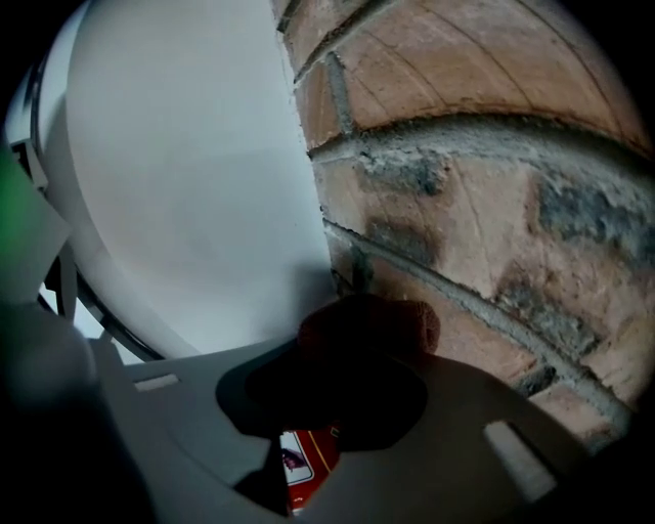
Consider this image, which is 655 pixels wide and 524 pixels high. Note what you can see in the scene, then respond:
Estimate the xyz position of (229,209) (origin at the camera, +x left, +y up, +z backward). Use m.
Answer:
(0.073, 0.037, -0.103)

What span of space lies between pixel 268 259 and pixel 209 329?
0.104m

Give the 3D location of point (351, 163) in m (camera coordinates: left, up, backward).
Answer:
(-0.014, 0.052, -0.078)

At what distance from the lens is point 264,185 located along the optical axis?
109 millimetres

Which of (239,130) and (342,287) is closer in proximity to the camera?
(239,130)

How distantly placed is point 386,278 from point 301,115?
0.441 feet

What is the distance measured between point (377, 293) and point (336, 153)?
4.06 inches

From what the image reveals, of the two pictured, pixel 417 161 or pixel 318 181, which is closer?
pixel 417 161

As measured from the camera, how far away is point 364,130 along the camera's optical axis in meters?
0.058

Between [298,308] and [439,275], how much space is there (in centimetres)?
15.7

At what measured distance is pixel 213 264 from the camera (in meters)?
0.112

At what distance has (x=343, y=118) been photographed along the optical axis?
2.52 inches

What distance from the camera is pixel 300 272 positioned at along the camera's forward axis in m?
0.160

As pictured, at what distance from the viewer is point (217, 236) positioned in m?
0.106

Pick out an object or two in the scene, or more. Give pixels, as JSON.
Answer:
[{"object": "brick wall", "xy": [482, 185]}]

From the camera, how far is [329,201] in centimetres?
11.9

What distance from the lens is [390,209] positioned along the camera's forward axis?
0.071 metres

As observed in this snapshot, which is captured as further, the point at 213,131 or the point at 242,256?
the point at 242,256
